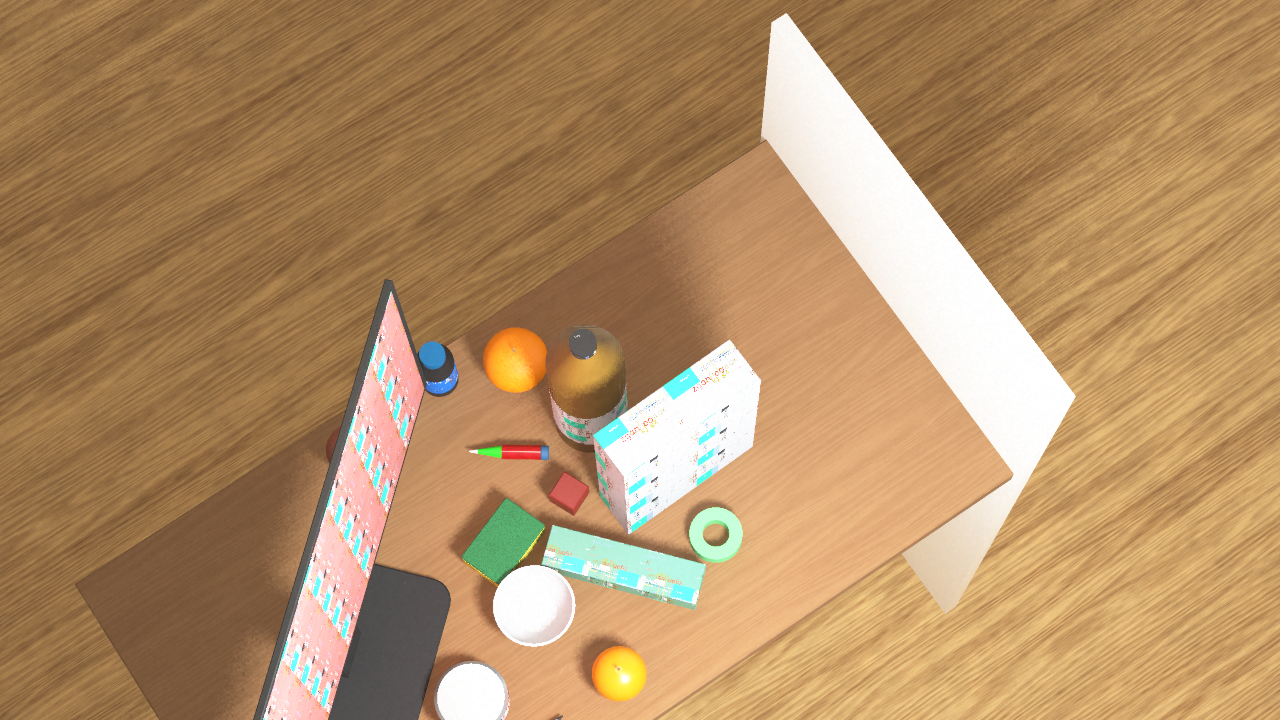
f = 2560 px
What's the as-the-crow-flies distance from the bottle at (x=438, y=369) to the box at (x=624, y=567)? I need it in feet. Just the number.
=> 1.0
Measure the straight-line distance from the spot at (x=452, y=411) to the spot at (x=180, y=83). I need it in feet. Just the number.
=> 4.1
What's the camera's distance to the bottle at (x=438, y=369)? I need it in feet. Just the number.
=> 9.8
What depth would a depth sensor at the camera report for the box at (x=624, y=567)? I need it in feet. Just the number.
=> 9.7
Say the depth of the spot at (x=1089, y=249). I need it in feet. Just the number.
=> 13.1
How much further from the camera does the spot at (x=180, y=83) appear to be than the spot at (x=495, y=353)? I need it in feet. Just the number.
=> 3.6
